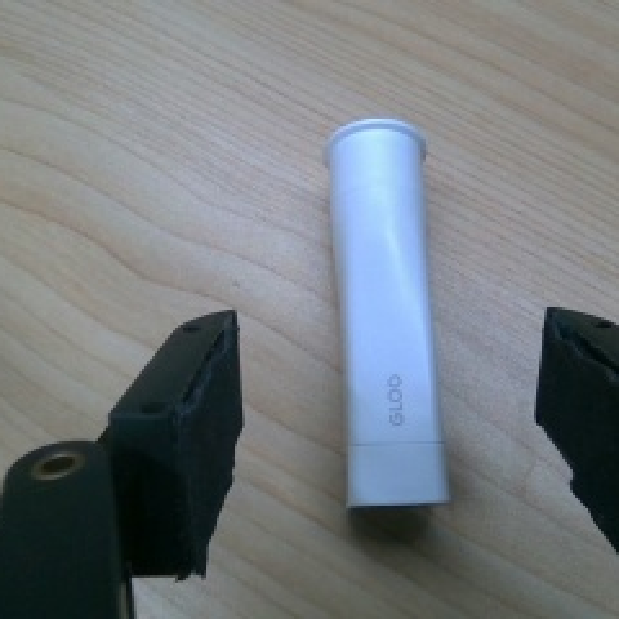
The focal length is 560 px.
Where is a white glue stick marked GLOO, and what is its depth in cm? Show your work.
Position in the image: (388, 334)
Edges: (377, 119), (398, 508)
Size in the image = √((398 - 377)² + (508 - 119)²) = 390 px
Actual size ≈ 8.9 cm
Distance from the camera = focal length × actual size / size in the image = 560 × 8.9 / 390 = 12.8 cm
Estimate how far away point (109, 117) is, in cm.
16.6
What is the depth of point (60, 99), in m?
0.168
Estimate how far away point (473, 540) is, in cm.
12.5
